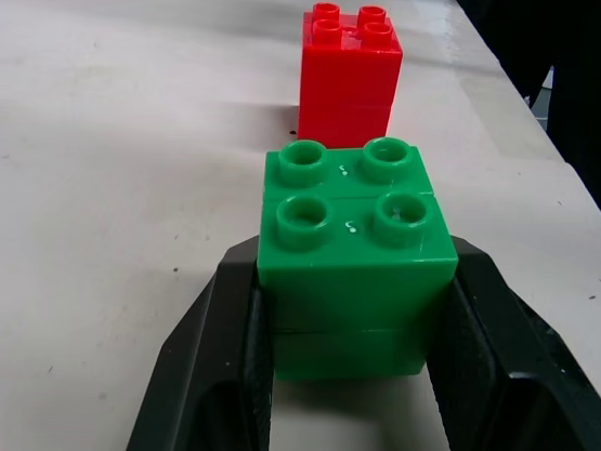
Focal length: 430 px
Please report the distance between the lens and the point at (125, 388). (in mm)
84 mm or so.

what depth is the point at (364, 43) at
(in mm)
It's about 126 mm away.

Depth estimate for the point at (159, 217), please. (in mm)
Close to 119 mm.

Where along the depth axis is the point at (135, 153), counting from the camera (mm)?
That's 138 mm.

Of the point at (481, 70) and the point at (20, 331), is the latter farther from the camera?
no

